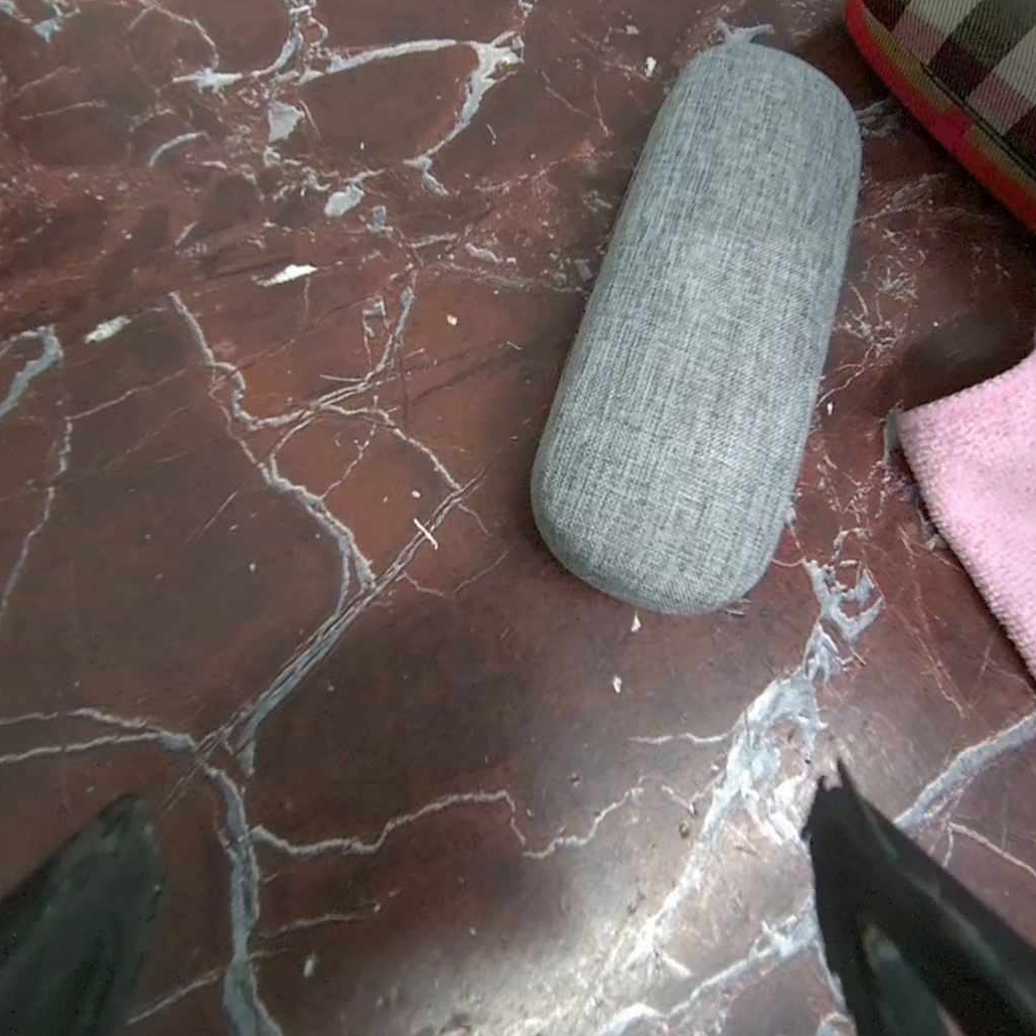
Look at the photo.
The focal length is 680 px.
the grey eyeglass case at (690,390) span:
158 mm
range to the plaid case at (1012,75):
210 mm
3D dist the grey eyeglass case at (690,390) to the plaid case at (1012,75):
156 mm
camera range to the grey eyeglass case at (690,390):
163 mm
the grey eyeglass case at (690,390) span across:
61 mm
